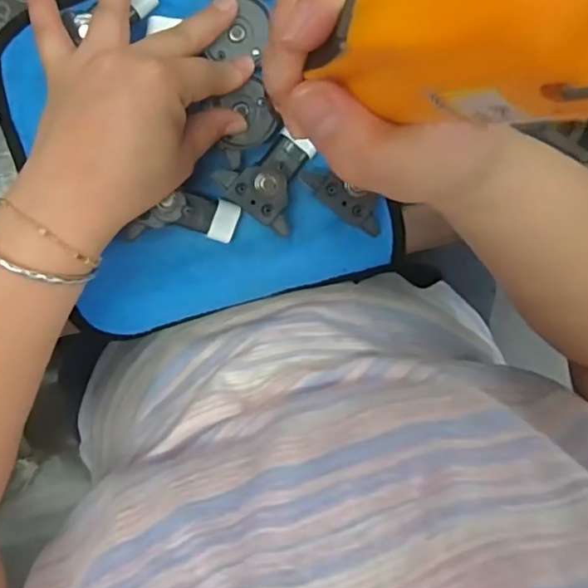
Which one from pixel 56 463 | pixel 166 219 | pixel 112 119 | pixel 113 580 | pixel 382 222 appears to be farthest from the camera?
pixel 56 463

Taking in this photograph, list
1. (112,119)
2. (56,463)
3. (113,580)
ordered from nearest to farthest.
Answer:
(112,119)
(113,580)
(56,463)

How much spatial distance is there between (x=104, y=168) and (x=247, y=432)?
16.2cm

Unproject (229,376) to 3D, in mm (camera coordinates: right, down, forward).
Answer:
(-42, 47, 342)

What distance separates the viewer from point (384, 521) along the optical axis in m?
0.25

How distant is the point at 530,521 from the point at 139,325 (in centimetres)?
22.5

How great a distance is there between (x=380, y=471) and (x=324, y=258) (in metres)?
0.14

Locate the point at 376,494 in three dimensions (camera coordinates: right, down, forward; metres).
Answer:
(0.031, 0.082, 0.258)

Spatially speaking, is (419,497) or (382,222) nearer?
(419,497)

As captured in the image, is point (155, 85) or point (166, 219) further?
point (166, 219)

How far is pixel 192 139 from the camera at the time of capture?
0.878 ft

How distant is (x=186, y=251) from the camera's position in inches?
13.51

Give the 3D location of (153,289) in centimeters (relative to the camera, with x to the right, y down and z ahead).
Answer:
(-9.2, -0.5, 34.5)

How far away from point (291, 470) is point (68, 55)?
230 millimetres

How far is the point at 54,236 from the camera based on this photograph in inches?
9.18

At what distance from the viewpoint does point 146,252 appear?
33.5 cm

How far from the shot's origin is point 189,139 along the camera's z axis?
26.6 cm

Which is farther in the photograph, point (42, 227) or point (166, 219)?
point (166, 219)

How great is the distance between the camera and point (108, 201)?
23.8 cm

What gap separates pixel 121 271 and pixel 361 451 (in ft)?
0.56

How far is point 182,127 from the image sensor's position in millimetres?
253

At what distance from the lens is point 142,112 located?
9.10 inches

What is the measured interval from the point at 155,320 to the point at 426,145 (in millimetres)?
240
